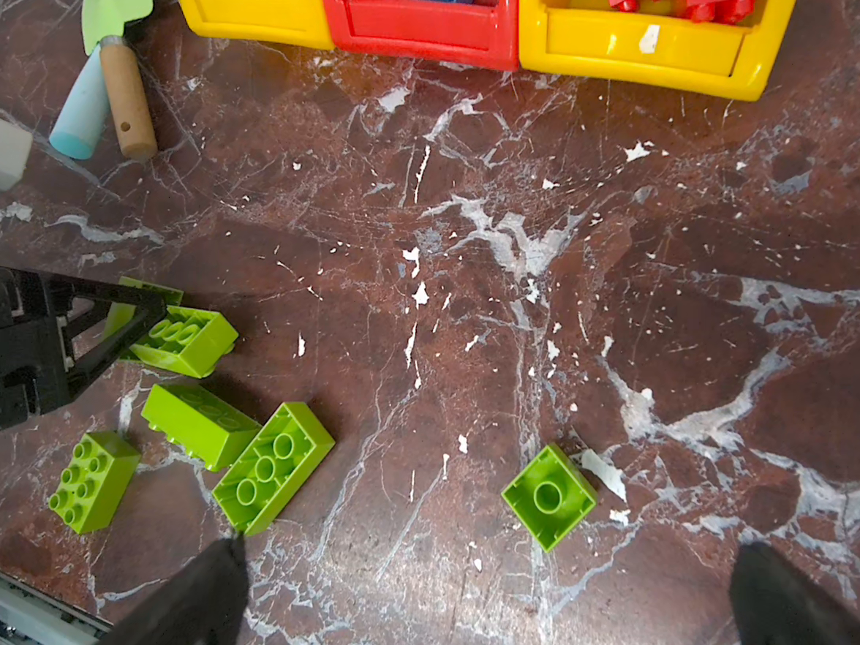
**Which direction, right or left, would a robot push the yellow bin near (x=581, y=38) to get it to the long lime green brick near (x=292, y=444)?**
left

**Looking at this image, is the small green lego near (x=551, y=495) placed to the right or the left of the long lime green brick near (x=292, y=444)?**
right

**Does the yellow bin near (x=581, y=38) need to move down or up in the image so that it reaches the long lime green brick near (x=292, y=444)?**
down

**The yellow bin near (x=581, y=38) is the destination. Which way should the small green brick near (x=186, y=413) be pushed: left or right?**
right

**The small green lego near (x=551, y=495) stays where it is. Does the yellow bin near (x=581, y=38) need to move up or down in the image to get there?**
down

